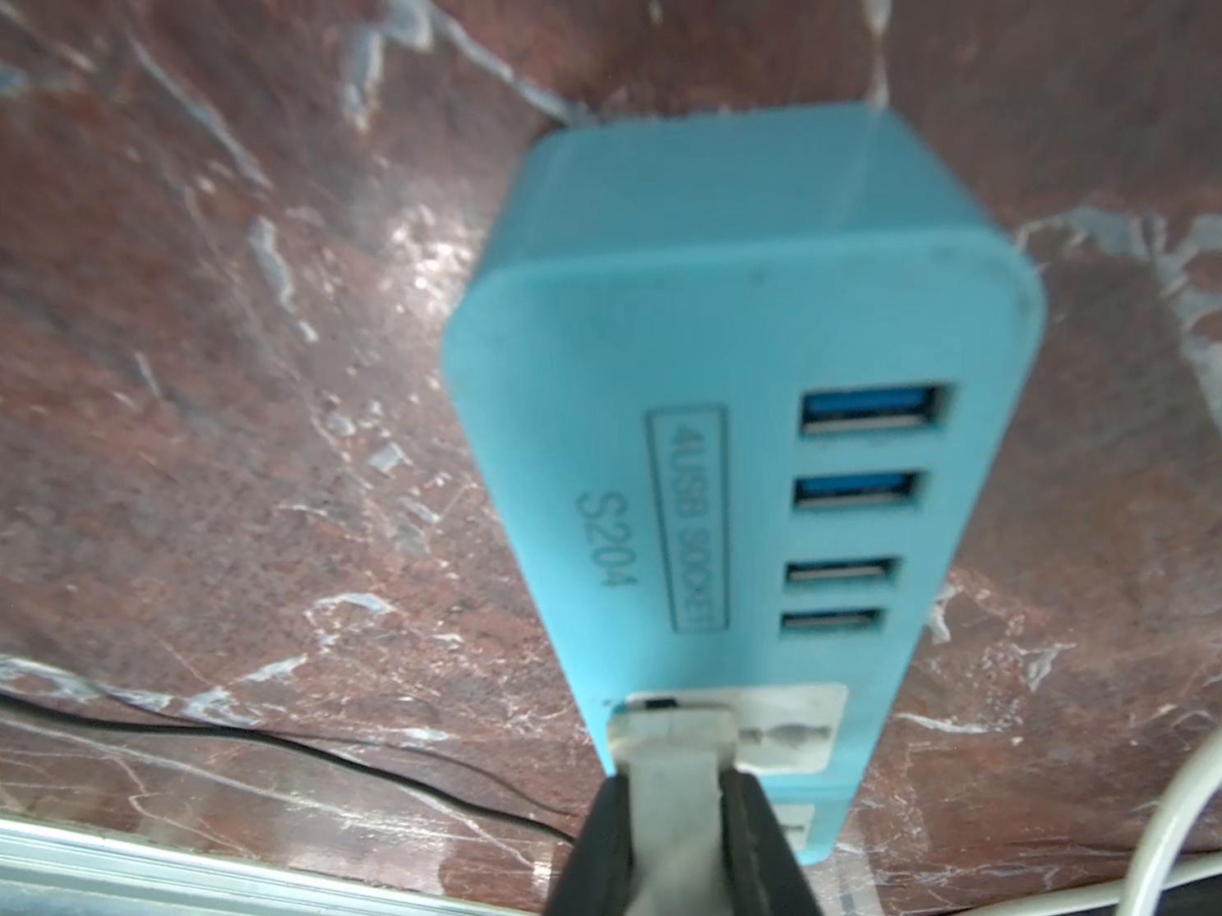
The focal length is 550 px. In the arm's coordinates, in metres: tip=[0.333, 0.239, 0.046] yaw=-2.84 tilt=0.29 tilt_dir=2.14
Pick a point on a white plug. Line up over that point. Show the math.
White plug: at (676, 853)
Spot straight below the gripper: (668, 609)
Error right in the image ~ -0.002 m
Error up in the image ~ 0.015 m (measured parallel to the ground, though from here the point appears below the landing spot)
Image right, in the arm's axes = (cos(yaw), sin(yaw)) = (cos(-2.84), sin(-2.84)) = (-0.955, -0.297)
Image up, in the arm's axes = (-sin(yaw), cos(yaw)) = (0.297, -0.955)
Move = error right * image right + error up * image up = -0.002 * (-0.955, -0.297) + 0.015 * (0.297, -0.955) = (0.006, -0.014) m
Target = tip + move = (0.333, 0.239) + (0.006, -0.014) = (0.339, 0.225) m
Distance to move = sqrt(0.006**2 + (-0.014)**2) = 0.015 m
Lined up before moving (within 0.02 m)? 0.015 < 0.02, so yes
